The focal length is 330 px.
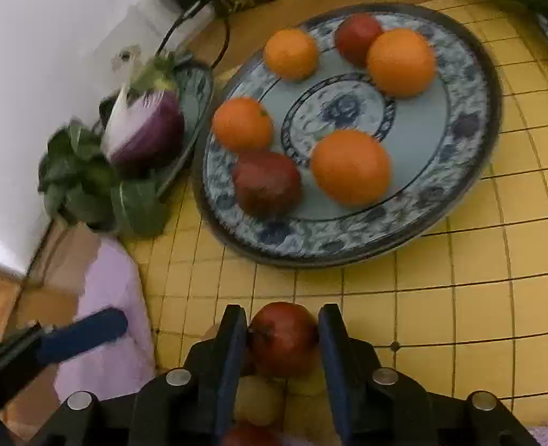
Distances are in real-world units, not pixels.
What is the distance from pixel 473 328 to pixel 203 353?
0.316 feet

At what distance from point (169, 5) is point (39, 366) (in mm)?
358

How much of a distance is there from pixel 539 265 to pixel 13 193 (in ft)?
1.743

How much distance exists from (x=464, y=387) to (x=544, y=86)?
0.149 meters

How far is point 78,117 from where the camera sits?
0.356m

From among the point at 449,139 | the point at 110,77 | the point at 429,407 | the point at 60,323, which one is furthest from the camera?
the point at 110,77

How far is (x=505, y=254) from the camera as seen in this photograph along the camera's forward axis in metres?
0.106

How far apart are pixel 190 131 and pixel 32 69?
0.259 m

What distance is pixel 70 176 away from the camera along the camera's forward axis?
0.674 ft

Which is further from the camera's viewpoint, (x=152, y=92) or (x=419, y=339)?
(x=152, y=92)

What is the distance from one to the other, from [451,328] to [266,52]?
7.30 inches

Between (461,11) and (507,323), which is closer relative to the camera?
(507,323)

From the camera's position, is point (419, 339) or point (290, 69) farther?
point (290, 69)

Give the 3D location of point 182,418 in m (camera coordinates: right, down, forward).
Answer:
(-0.022, 0.046, 0.066)

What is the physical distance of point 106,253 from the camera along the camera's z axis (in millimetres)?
246

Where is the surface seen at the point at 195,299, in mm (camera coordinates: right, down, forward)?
(-46, 44, 184)

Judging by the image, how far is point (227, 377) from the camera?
8.1cm

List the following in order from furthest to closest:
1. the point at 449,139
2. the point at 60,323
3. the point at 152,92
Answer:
1. the point at 60,323
2. the point at 152,92
3. the point at 449,139

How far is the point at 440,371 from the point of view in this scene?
0.339 feet

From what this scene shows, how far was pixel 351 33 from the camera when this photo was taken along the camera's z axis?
0.157 m

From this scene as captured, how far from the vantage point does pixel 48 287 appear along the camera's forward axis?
341mm

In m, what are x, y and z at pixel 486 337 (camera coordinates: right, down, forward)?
(0.079, 0.042, 0.098)

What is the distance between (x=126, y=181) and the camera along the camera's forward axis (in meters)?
0.222
